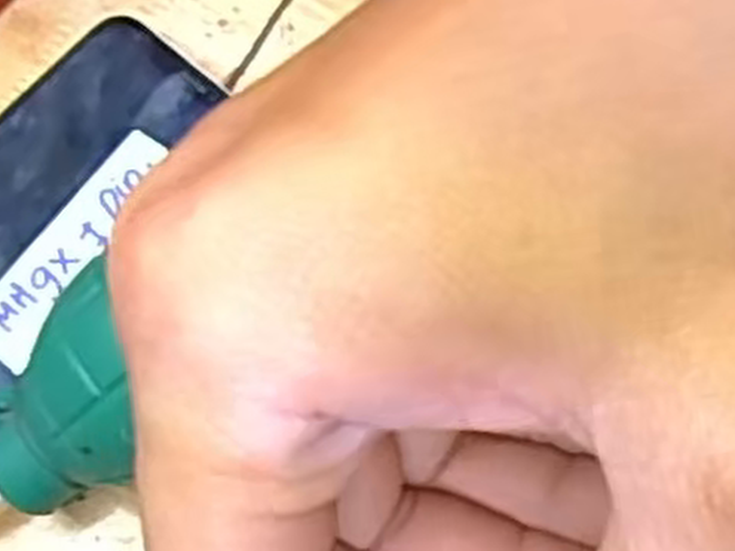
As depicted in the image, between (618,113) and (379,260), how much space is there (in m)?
0.03

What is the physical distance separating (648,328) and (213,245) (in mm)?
40

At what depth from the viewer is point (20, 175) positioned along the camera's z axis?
32.7 cm

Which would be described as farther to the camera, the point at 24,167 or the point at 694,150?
the point at 24,167

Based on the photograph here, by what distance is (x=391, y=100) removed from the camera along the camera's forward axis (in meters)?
0.10

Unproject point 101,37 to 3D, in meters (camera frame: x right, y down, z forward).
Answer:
(-0.081, -0.072, 0.343)

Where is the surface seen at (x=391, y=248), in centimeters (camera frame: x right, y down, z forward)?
(0.2, -0.2, 10.0)

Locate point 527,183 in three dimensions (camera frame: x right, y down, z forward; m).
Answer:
(0.014, -0.008, 0.099)

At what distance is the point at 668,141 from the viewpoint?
99mm

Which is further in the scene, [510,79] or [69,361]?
[69,361]

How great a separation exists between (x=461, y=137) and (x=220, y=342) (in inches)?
1.13

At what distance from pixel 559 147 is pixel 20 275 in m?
0.25

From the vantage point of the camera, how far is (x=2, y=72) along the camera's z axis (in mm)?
349

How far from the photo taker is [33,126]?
1.088 ft

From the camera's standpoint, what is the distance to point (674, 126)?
0.323ft

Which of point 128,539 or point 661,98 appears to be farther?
point 128,539

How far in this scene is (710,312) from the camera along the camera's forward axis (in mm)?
101

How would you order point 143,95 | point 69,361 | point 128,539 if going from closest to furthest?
point 69,361
point 128,539
point 143,95

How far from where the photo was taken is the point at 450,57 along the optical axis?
103 mm

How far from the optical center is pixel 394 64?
10.5 cm

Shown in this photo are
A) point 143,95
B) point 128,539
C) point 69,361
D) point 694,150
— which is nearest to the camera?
point 694,150

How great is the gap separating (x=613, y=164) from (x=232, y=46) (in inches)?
10.58
